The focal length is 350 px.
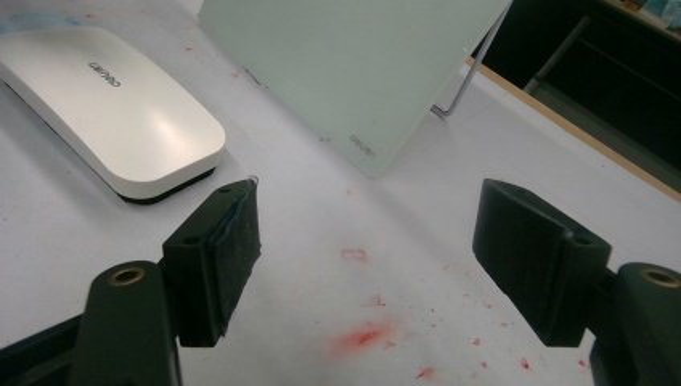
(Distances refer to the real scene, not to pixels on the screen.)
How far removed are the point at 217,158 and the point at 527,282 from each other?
15.4 centimetres

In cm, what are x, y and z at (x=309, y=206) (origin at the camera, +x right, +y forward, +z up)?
(-1.7, 20.1, -0.7)

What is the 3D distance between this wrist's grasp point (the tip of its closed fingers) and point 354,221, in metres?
0.09

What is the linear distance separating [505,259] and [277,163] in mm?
153

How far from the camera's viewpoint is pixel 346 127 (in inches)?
9.24

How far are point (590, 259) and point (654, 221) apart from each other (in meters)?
0.34

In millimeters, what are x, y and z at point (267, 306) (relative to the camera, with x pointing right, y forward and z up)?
(-32, 156, -50)

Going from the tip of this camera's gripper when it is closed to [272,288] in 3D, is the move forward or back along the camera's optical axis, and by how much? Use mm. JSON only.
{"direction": "forward", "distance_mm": 50}

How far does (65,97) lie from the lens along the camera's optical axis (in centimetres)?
16.8

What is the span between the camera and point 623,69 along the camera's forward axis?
1.15 m

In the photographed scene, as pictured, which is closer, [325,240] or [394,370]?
[394,370]

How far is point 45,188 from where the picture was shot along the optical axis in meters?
0.16

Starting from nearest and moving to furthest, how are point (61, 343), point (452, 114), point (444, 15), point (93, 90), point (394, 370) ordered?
point (61, 343)
point (394, 370)
point (93, 90)
point (444, 15)
point (452, 114)

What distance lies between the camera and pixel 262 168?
0.21 m

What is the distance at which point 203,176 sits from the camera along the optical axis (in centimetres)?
19.1

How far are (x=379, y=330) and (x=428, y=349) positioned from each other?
0.99 inches

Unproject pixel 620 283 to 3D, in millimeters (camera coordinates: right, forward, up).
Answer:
(54, 66, -17)

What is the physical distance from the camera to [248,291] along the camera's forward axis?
15.7 cm

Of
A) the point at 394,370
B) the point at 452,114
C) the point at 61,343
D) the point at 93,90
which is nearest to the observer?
the point at 61,343

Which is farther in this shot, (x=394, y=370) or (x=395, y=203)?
(x=395, y=203)

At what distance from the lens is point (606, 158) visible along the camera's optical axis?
0.37 m

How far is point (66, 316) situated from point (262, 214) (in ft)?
0.30

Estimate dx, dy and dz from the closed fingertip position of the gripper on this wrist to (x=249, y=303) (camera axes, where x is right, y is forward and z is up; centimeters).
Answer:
(-4.9, 4.2, -4.0)

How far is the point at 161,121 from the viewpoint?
177 millimetres

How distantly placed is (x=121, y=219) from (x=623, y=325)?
0.595 ft

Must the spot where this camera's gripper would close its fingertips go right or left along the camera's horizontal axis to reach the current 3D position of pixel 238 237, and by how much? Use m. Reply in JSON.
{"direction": "left", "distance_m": 0.033}

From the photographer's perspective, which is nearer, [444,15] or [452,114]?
[444,15]
